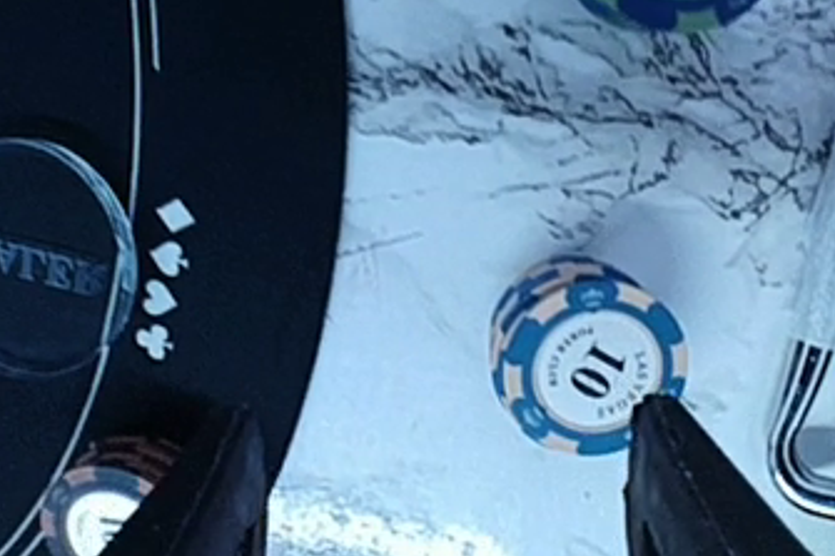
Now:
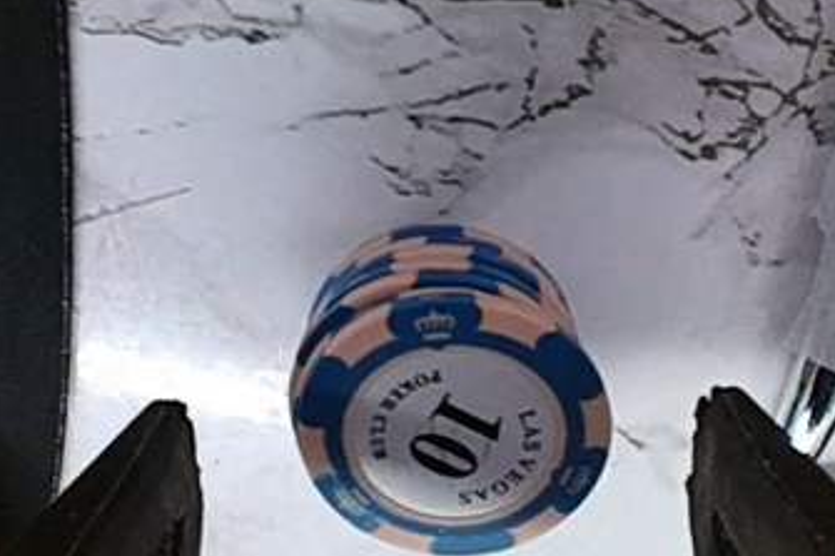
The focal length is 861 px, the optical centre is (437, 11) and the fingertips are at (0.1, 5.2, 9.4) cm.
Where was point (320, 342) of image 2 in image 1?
[520, 314]
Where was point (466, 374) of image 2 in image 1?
[607, 329]
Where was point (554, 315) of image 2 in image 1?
[655, 298]
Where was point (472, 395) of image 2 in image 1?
[609, 342]
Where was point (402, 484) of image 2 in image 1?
[564, 404]
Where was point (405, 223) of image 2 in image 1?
[557, 255]
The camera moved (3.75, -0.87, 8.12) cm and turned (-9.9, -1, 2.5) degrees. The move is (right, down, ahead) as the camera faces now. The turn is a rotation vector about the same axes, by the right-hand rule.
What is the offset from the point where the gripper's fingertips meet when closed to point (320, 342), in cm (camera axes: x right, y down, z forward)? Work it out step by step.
In image 1: (520, 314)
Lens distortion: large, but it mostly cancels out here
With the camera's turn undone = (520, 314) rotated by (9.9, 1, -2.5) degrees = (541, 151)
Shift in x = 541 - 320 = 221 px
Pixels from centre = 541 - 437 = 104 px
Depth = (focal length * move right - pixels from centre * move ahead) / shift = (861 * 3.75 - 104 * 8.12) / 221 = (3228.75 - 844.48) / 221 = 2384.27 / 221 = 10.8 cm
Right of the camera ~ -1.6 cm
Down from the camera ~ 4.4 cm
Offset = (right, down, depth) - fingertips = (-1.6, 4.4, 10.8) - (0.1, 5.2, 9.4) = (-1.7, -0.8, 1.4) cm
If I closed now, would that point be between the fingertips? no
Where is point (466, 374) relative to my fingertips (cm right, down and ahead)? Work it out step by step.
In image 1: (607, 329)
Lens distortion: large, but it mostly cancels out here
With the camera's turn undone = (607, 329) rotated by (9.9, 1, -2.5) degrees = (625, 162)
Shift in y = 162 - 374 = -212 px
Pixels from centre = 162 - 11 = 151 px
Depth = (focal length * move down - pixels from centre * move ahead) / shift = (861 * (-0.87) - 151 * 8.12) / (-212) = (-749.07 - 1226.12) / (-212) = -1975.19 / (-212) = 9.3 cm
Right of the camera ~ 0.3 cm
Down from the camera ~ 4.2 cm
Offset = (right, down, depth) - fingertips = (0.3, 4.2, 9.3) - (0.1, 5.2, 9.4) = (0.2, -1.0, -0.1) cm
If I closed now, would that point be between the fingertips? yes
